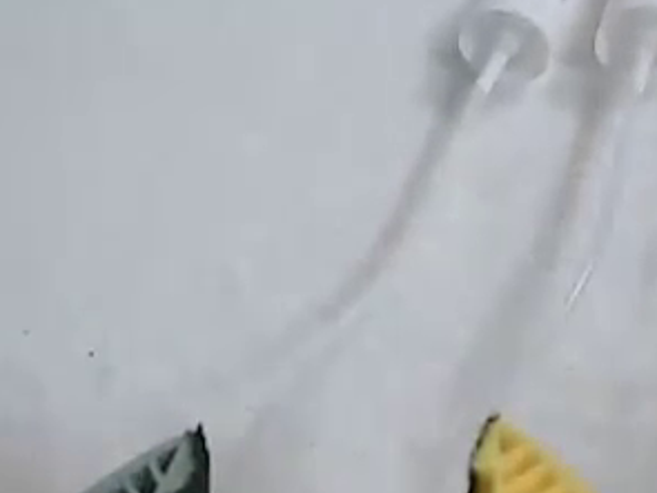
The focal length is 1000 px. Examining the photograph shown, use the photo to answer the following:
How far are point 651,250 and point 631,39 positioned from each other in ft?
0.194

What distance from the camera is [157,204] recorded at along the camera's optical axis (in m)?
0.260

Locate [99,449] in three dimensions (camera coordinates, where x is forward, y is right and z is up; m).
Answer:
(0.220, -0.051, -0.045)

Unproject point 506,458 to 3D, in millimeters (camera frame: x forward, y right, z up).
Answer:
(122, 21, -26)

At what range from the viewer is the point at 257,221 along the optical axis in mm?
253

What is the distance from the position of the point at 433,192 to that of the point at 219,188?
0.055 m

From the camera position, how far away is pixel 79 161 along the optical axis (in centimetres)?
27.2

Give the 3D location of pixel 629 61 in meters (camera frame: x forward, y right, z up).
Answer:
(0.264, 0.077, 0.047)

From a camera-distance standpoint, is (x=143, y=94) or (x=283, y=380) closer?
(x=283, y=380)

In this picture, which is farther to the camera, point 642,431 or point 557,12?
point 557,12

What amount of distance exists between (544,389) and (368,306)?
0.144 ft

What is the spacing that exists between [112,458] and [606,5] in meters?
0.168

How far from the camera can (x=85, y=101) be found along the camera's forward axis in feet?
0.939

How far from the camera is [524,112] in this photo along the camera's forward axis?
0.867 ft

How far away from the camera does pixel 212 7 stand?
0.994 ft

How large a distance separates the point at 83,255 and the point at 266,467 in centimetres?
7.7

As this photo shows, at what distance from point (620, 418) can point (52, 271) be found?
0.457ft

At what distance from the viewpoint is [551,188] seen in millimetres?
249

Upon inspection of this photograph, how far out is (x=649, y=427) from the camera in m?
0.210

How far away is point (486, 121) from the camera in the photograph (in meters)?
0.264

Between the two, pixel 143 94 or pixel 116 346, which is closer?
pixel 116 346
